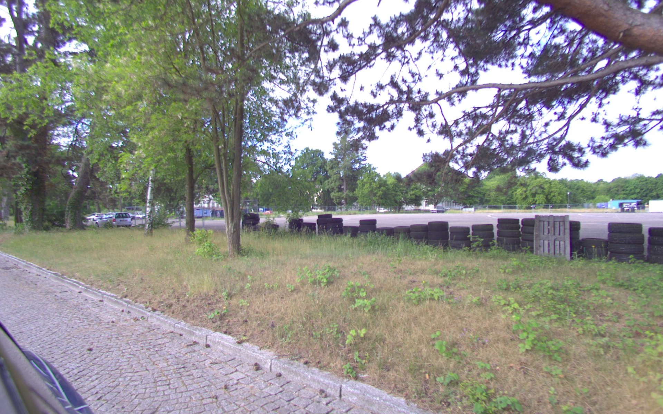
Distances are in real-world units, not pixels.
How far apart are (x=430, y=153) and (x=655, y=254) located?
5.65 meters

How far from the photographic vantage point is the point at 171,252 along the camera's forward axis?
10.2 meters

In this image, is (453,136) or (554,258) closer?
(554,258)

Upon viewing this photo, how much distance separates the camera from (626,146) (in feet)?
24.2

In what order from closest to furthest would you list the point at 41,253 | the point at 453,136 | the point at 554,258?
the point at 554,258 < the point at 453,136 < the point at 41,253

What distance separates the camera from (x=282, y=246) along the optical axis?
34.6 feet

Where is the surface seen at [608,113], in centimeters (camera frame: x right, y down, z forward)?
(728, -232, 889)

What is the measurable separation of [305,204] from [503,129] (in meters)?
7.39

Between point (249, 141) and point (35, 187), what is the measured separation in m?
18.0

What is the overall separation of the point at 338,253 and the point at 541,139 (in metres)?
5.51

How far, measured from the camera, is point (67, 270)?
839cm

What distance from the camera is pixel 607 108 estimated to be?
28.9 ft

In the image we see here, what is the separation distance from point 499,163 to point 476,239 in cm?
261

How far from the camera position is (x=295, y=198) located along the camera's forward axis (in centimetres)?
1386

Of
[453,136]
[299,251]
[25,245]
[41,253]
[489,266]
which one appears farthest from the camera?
[25,245]

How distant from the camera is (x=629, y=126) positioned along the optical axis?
780 centimetres

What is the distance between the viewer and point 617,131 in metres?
7.45

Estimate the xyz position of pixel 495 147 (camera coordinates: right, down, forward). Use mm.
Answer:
(3962, -1336, 8067)

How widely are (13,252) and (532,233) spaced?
58.4 feet

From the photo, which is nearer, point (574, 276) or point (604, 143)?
point (574, 276)

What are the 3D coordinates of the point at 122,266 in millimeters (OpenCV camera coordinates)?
(-4673, 1359, 7885)

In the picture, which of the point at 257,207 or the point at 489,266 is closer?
the point at 489,266

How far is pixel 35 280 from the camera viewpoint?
334 inches
